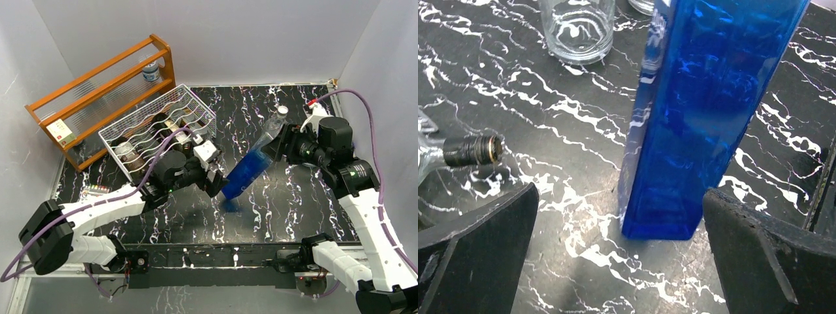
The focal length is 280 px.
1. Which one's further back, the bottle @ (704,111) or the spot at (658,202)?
the spot at (658,202)
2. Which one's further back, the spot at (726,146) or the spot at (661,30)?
the spot at (726,146)
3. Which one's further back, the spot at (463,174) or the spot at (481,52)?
the spot at (481,52)
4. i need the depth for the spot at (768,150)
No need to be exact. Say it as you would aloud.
three hundred fifty-six millimetres
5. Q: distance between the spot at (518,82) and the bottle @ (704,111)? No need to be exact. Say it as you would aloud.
two hundred eighty-eight millimetres
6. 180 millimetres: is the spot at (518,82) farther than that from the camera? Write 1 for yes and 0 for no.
1
